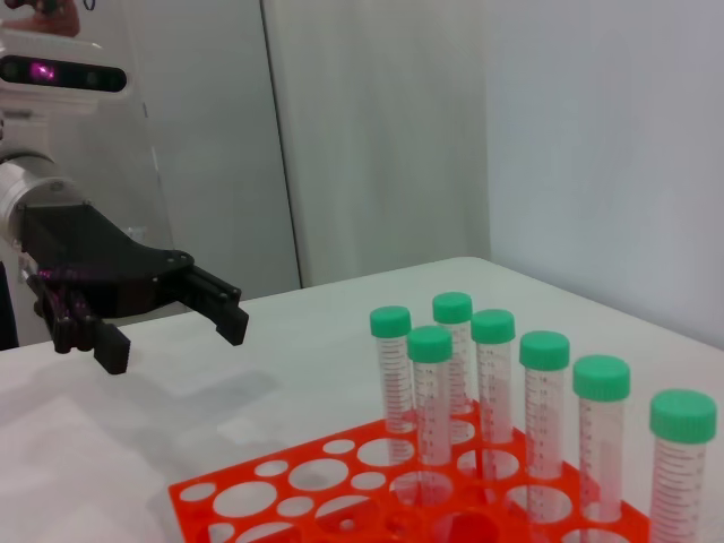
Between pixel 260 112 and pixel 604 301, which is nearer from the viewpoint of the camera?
pixel 604 301

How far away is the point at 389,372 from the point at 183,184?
1308 mm

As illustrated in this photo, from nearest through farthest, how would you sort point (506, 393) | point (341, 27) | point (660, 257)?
point (506, 393)
point (660, 257)
point (341, 27)

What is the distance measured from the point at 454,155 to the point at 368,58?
0.273 m

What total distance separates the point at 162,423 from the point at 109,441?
3.9 centimetres

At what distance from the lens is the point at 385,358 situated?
36.2 centimetres

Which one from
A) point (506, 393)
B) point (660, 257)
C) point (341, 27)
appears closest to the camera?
point (506, 393)

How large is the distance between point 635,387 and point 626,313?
17.2 cm

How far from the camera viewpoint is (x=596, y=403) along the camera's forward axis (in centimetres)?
26.5

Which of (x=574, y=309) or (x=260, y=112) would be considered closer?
(x=574, y=309)

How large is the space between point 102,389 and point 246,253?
1081 mm

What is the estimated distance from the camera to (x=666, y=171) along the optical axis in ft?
1.944

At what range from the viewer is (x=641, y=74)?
0.589 metres

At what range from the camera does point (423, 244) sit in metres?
1.166

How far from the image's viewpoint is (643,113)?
1.965 ft

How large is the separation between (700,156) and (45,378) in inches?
23.49

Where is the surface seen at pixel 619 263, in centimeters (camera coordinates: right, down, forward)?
(24.3, -1.0, 67.1)

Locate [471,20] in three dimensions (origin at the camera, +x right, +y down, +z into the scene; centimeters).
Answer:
(13.5, -33.7, 91.9)

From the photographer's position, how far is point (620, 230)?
657 millimetres

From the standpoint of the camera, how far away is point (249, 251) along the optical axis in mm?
1663

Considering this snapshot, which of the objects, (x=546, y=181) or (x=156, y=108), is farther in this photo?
(x=156, y=108)

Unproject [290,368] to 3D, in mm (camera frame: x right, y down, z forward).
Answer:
(-71, 85, 611)

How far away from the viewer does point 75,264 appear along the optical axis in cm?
39.0
